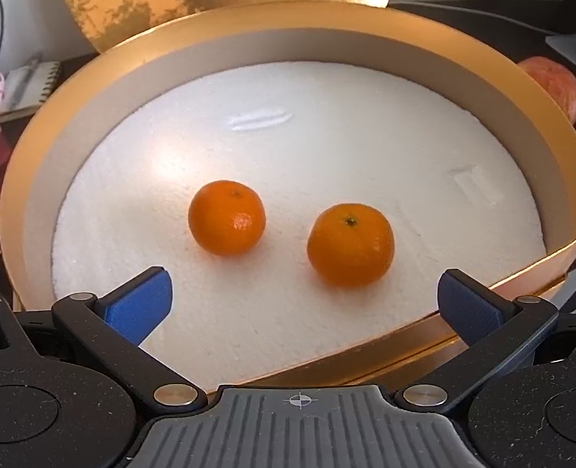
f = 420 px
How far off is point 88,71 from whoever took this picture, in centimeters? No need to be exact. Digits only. 29
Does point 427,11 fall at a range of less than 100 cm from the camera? yes
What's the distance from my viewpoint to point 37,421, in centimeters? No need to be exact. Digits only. 5
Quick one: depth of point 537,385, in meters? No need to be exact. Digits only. 0.06
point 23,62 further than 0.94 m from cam no
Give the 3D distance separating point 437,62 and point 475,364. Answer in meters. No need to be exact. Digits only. 0.33
